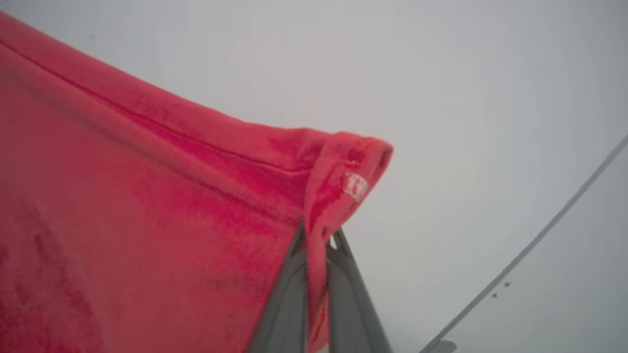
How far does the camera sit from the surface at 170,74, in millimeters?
375
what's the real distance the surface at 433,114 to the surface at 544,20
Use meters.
0.210
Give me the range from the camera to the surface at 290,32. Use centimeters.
32.1
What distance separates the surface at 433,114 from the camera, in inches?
13.1
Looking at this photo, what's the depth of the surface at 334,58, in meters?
0.326
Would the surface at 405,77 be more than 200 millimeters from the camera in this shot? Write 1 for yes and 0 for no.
1
